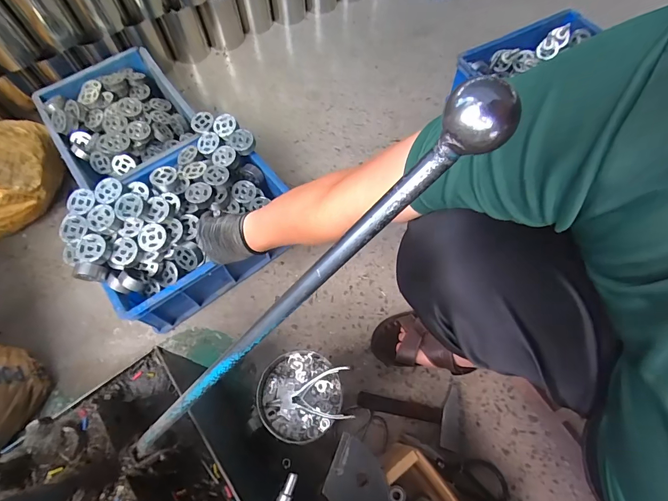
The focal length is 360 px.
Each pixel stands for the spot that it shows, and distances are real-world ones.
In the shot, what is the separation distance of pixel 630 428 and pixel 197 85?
1.28 meters

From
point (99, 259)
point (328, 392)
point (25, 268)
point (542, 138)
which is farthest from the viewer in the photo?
point (25, 268)

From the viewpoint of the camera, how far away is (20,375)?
693 millimetres

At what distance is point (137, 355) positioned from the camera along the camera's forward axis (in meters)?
0.77

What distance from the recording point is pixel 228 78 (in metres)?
1.18

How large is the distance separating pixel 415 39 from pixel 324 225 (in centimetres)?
104.7

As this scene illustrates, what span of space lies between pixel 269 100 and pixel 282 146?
23.2cm

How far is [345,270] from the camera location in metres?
0.83

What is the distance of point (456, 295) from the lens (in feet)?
0.98

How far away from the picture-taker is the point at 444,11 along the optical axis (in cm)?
128.4

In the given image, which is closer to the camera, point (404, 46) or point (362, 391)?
point (362, 391)

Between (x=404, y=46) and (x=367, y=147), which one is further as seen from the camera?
(x=404, y=46)

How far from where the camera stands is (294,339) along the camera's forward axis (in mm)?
776

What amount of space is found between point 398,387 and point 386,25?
3.840ft

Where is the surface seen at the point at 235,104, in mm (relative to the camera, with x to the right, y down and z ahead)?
(-313, -462, 1142)

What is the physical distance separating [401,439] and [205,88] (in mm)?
1130

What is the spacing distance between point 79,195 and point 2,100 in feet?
2.04

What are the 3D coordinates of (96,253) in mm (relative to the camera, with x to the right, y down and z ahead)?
(-430, 5, 652)

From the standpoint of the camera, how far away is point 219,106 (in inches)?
45.08

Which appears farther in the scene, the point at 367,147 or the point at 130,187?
the point at 367,147

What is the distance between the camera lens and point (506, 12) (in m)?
1.31

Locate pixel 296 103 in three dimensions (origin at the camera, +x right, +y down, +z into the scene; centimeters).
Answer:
(-11.9, -46.6, 114.2)

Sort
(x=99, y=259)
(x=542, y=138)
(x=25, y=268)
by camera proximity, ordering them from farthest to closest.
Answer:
1. (x=25, y=268)
2. (x=99, y=259)
3. (x=542, y=138)
